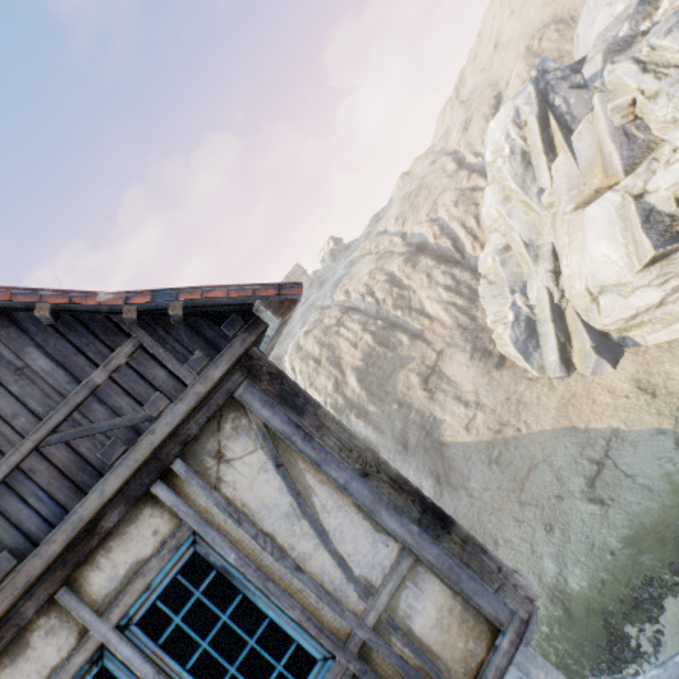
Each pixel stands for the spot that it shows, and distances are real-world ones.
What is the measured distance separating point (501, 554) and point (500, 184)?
2161 centimetres

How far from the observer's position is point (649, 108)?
21172 mm

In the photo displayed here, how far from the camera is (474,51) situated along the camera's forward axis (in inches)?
2737

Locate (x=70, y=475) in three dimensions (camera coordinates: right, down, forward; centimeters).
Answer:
(-184, 92, 322)

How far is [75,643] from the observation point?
3.13 metres

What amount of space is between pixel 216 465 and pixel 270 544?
69 centimetres

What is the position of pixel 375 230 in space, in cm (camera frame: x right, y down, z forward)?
(447, -1451, 6447)

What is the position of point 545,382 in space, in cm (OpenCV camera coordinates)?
(1013, 210, 2521)

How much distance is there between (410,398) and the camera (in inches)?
1276

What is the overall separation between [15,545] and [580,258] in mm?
26032

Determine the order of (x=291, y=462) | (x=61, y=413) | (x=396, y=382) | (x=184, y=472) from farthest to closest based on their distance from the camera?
(x=396, y=382), (x=291, y=462), (x=184, y=472), (x=61, y=413)

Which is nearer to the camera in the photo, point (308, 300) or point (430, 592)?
point (430, 592)

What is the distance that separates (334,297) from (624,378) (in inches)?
1366

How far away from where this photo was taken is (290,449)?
3.83 meters

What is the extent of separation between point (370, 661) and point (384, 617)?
0.98 ft

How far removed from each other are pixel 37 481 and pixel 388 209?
67.7 m

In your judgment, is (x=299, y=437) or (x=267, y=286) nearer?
(x=267, y=286)

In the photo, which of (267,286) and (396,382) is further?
(396,382)

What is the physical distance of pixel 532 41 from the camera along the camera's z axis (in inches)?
1706

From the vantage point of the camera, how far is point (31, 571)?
117 inches

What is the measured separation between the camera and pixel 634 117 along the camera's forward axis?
22.4 meters

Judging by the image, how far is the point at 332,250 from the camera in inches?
3100

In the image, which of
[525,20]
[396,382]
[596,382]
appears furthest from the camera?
[525,20]
